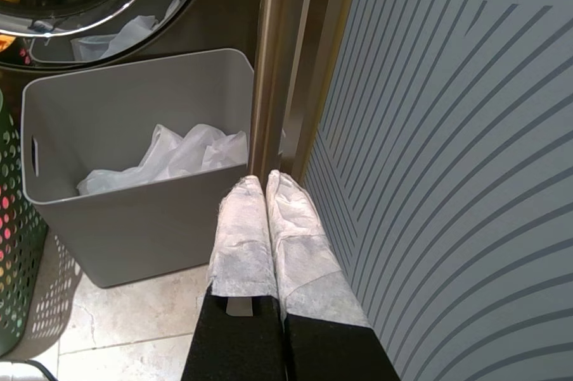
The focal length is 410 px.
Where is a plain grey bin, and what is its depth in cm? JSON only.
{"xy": [134, 231], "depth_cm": 62.0}
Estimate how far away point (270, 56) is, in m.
0.256
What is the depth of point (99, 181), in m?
0.803
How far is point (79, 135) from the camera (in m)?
0.753
